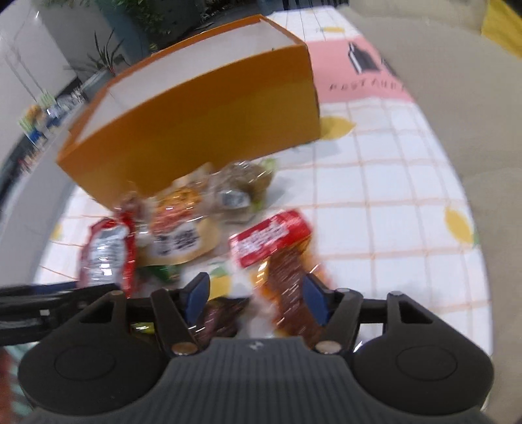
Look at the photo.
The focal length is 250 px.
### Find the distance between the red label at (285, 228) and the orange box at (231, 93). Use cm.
About 12.4 cm.

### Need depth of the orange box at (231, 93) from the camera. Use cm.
About 19.1 cm.

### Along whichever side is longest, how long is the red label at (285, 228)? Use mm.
About 62 mm.

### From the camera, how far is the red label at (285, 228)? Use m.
About 0.184 m.

